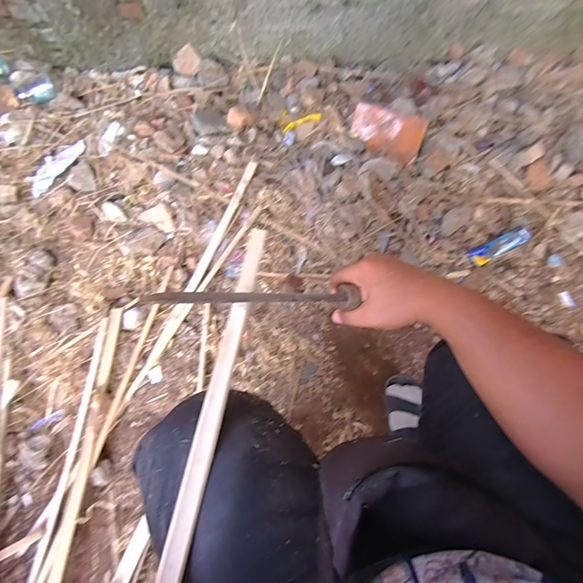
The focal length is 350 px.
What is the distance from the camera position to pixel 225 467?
0.38 metres

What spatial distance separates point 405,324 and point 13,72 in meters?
1.39

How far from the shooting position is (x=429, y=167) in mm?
955

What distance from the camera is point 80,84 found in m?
1.10

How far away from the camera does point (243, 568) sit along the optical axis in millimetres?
337

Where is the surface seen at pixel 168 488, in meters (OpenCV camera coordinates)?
(-0.136, 0.218, 0.385)

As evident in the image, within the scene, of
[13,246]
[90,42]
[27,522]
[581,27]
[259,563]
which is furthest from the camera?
[581,27]

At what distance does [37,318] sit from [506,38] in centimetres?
163.6

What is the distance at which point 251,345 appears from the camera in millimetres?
821

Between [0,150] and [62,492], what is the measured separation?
91.8 cm

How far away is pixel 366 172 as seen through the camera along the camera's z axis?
909 mm

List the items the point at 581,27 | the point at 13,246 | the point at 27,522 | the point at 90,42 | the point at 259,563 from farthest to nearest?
the point at 581,27
the point at 90,42
the point at 13,246
the point at 27,522
the point at 259,563

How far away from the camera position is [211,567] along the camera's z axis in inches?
13.27

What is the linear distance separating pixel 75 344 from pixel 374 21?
1.26m

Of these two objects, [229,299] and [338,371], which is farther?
[338,371]

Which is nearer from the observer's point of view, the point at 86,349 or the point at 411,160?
the point at 86,349

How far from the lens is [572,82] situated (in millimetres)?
1139

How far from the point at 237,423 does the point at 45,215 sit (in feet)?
2.79

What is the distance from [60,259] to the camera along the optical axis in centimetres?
87.2

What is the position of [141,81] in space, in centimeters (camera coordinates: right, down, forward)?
(-46.9, -65.5, 108.4)

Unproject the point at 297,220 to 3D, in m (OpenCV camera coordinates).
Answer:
(0.014, -0.185, 0.904)

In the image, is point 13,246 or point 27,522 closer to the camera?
point 27,522

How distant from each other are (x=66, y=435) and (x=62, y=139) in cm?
83.2
